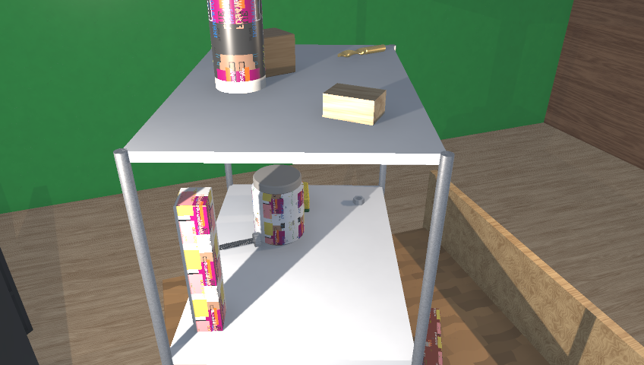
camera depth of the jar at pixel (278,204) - 74.9 centimetres.
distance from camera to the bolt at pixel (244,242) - 77.8 centimetres.
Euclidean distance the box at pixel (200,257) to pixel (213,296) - 6.2 centimetres.
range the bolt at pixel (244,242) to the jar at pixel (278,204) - 9.1 centimetres.
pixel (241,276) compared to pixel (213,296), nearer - Pixel (213,296).
